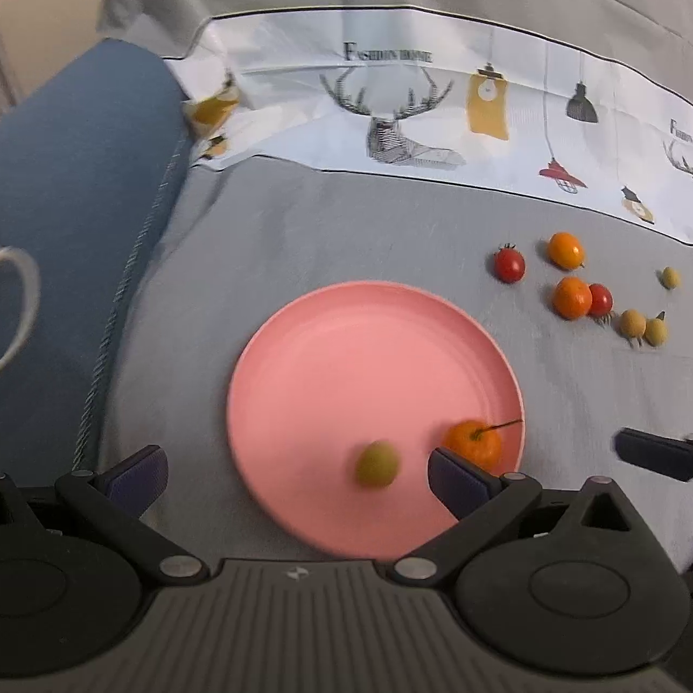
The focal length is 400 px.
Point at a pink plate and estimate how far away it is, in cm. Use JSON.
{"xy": [357, 363], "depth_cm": 28.6}
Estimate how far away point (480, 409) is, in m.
0.261
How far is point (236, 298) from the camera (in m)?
0.321
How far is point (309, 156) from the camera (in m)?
0.433
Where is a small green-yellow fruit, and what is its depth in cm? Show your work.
Position in the image: (378, 463)
Edges: (373, 487), (382, 440)
Apparent size = √((382 − 373)² + (487 − 440)²) = 48 px
Actual size ≈ 2.9 cm
Depth = focal length × actual size ÷ apparent size = 400 × 2.9 ÷ 48 = 24.2 cm
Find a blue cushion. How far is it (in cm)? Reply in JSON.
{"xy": [79, 179], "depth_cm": 24.2}
